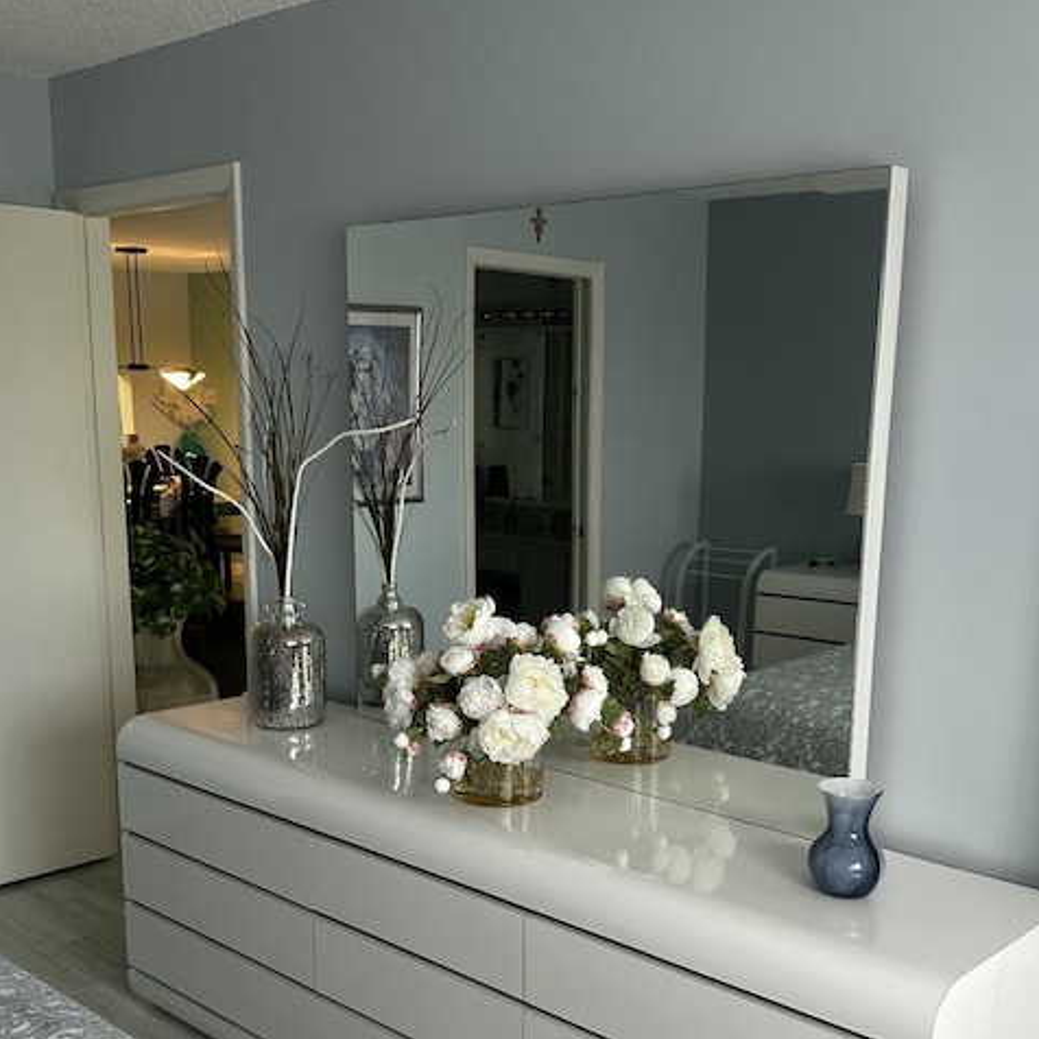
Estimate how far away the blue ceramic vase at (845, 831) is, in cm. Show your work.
Edges: (844, 777), (844, 900)
Physical size ≈ 19.1 cm
Size in pixels = 900 - 777 = 123 px
Focal length ≈ 1350 px
Depth = focal length · physical size / size in pixels = 1350 · 19.1 / 123 = 209.6 cm
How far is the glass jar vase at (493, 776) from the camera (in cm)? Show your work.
Edges: (455, 785), (542, 787)
Physical size ≈ 16.5 cm
Size in pixels = √((542 - 455)² + (787 - 785)²) = 87 px
Depth = focal length · physical size / size in pixels = 1350 · 16.5 / 87 = 256.0 cm
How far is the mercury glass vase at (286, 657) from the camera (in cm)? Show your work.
Edges: (287, 598), (287, 732)
Physical size ≈ 31.0 cm
Size in pixels = 732 - 598 = 134 px
Depth = focal length · physical size / size in pixels = 1350 · 31.0 / 134 = 312.3 cm
